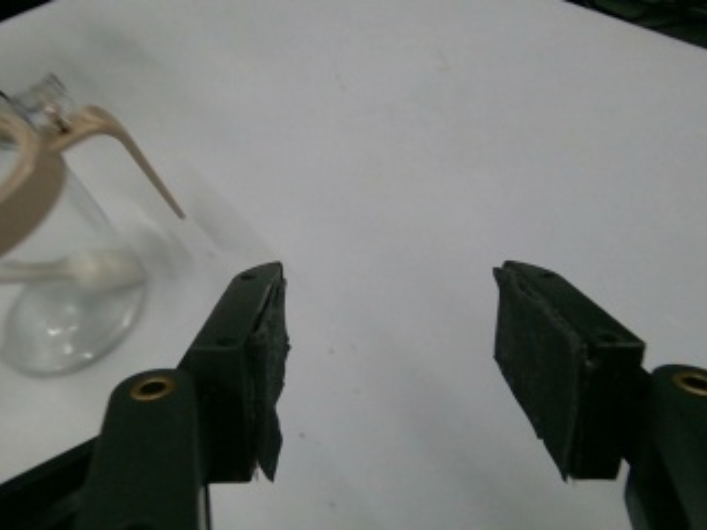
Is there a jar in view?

Yes.

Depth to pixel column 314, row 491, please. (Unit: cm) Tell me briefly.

From the viewpoint of this photo, pixel column 314, row 491 is 18.2 centimetres away.

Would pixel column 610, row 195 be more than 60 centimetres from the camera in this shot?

No.

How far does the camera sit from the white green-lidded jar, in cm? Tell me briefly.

I can't see the white green-lidded jar here.

